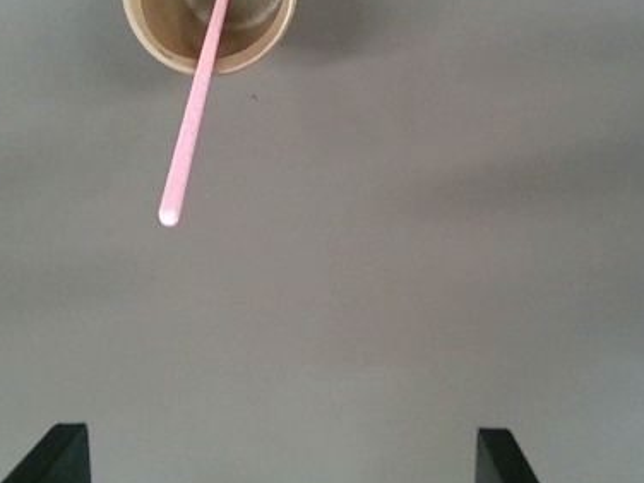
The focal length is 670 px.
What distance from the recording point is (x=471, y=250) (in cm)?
50.3

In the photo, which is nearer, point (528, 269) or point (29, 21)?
point (29, 21)

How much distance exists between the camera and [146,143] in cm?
46.4

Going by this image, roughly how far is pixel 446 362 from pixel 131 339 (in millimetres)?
254

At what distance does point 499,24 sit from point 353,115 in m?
0.114

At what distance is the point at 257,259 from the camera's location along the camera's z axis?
1.652 ft

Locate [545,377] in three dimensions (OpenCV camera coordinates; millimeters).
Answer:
(186, 113, 554)

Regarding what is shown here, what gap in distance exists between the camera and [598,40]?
43.6 centimetres

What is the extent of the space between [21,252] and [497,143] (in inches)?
14.16

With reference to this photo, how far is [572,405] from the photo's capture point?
0.566m

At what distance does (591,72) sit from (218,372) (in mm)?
364

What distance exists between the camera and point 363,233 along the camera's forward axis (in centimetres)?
49.5

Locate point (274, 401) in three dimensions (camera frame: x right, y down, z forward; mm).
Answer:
(-39, 133, 560)

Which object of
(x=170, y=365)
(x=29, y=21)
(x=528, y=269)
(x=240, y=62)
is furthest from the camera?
(x=170, y=365)

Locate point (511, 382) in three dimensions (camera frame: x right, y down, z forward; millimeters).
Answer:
(157, 117, 555)

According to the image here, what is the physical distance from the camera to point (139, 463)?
58.7 centimetres

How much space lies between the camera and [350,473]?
59.5cm

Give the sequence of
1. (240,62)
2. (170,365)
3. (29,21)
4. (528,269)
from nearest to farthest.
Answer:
(240,62), (29,21), (528,269), (170,365)

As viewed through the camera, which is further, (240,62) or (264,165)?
(264,165)

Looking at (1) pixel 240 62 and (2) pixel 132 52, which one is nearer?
(1) pixel 240 62

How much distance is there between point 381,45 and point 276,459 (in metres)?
0.363

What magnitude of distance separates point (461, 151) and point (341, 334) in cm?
17.4

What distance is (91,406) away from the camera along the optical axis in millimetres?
560
